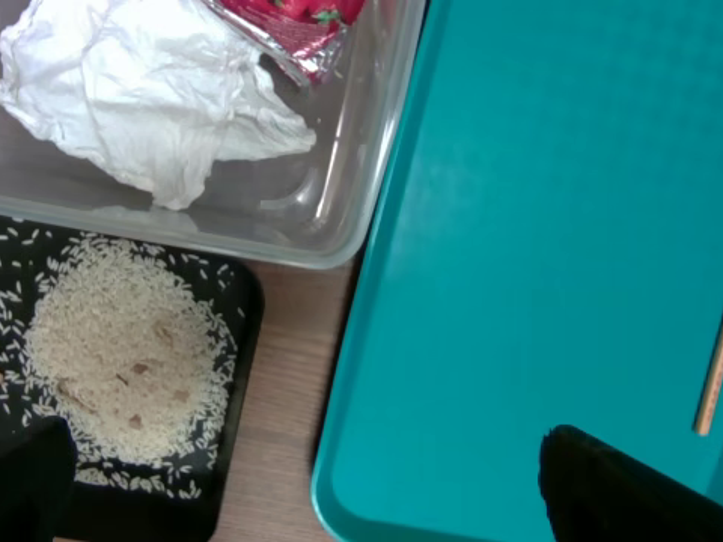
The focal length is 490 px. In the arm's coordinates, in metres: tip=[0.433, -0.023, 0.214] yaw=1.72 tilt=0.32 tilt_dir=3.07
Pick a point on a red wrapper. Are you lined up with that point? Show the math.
Red wrapper: at (297, 29)
Where the gripper would land: (283, 277)
Offset right in the image ≈ 0.007 m
Offset up in the image ≈ 0.138 m
Image right, in the arm's axes = (cos(yaw), sin(yaw)) = (cos(1.72), sin(1.72)) = (-0.149, 0.989)
Image up, in the arm's axes = (-sin(yaw), cos(yaw)) = (-0.989, -0.149)
Move = offset right × image right + offset up × image up = 0.007 × (-0.149, 0.989) + 0.138 × (-0.989, -0.149) = (-0.138, -0.014) m
Target = tip + move = (0.433, -0.023) + (-0.138, -0.014) = (0.295, -0.037) m
Distance to move = √((-0.138)² + (-0.014)²) = 0.139 m
Lined up (within 0.02 m)? 0.139 ≥ 0.02, so no
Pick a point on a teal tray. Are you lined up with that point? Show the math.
Teal tray: at (588, 127)
Where the gripper would land: (283, 277)
Offset right in the image ≈ 0.191 m
Offset up in the image ≈ 0.097 m
Image right, in the arm's axes = (cos(yaw), sin(yaw)) = (cos(1.72), sin(1.72)) = (-0.149, 0.989)
Image up, in the arm's axes = (-sin(yaw), cos(yaw)) = (-0.989, -0.149)
Move = offset right × image right + offset up × image up = 0.191 × (-0.149, 0.989) + 0.097 × (-0.989, -0.149) = (-0.124, 0.174) m
Target = tip + move = (0.433, -0.023) + (-0.124, 0.174) = (0.309, 0.151) m
Distance to move = √((-0.124)² + 0.174²) = 0.214 m
Lined up (within 0.02 m)? 0.214 ≥ 0.02, so no
